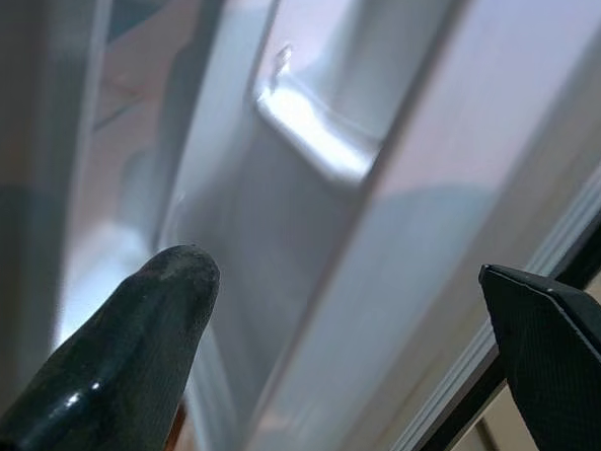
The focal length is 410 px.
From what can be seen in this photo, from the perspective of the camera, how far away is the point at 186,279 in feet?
0.273

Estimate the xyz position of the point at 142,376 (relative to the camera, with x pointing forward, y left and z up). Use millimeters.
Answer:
(65, 25, -24)

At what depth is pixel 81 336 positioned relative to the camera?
0.064m

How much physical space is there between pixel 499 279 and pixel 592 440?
38mm

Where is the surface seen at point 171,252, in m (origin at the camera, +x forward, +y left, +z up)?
(0.095, 0.030, -0.006)

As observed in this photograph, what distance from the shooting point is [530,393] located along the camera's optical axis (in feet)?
0.258

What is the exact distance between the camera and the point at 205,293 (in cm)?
9.3

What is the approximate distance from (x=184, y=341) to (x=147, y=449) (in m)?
0.020

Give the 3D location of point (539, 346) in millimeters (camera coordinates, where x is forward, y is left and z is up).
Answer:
(77, -46, -23)

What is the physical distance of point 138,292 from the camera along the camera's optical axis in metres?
0.072

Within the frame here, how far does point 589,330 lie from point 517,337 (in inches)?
0.77

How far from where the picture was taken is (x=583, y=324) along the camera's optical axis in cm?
6.8

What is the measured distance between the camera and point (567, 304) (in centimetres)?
7.3

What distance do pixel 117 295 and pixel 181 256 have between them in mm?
20

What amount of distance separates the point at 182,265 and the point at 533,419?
0.076m

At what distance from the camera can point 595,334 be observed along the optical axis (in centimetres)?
6.5

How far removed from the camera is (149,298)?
7.0cm
